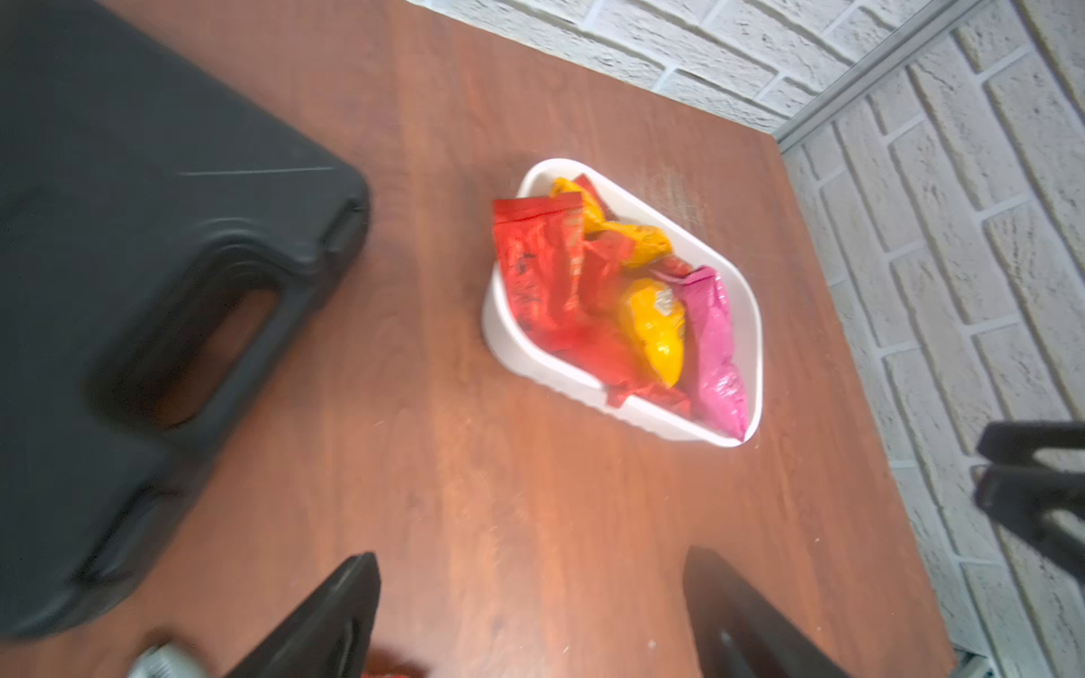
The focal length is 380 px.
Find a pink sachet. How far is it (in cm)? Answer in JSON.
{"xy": [714, 387], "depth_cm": 26.6}
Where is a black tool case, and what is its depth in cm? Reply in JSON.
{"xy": [171, 203], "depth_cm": 17.8}
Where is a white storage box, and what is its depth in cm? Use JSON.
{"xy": [521, 356], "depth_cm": 25.7}
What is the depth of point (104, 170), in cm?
17.0
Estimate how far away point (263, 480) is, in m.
0.217
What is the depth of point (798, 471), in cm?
41.6
